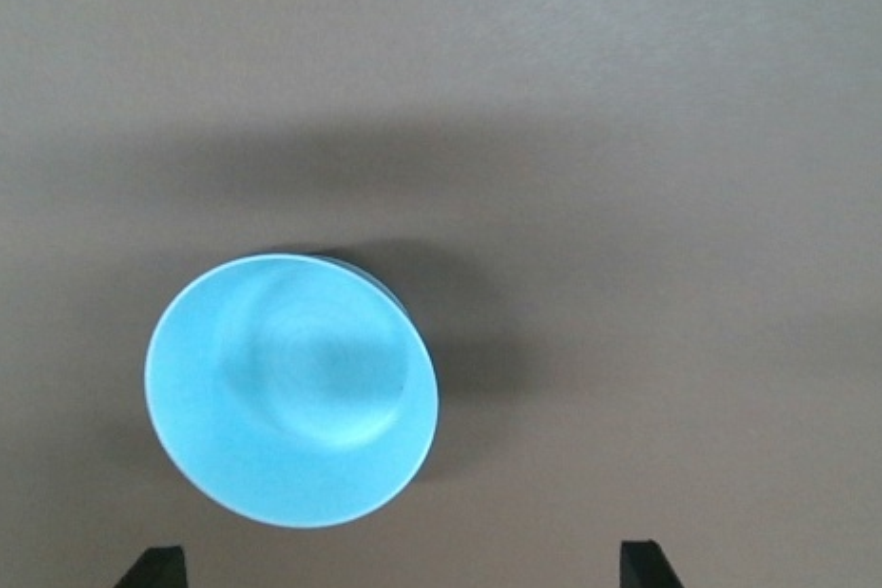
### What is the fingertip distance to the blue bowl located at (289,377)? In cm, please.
19.5 cm

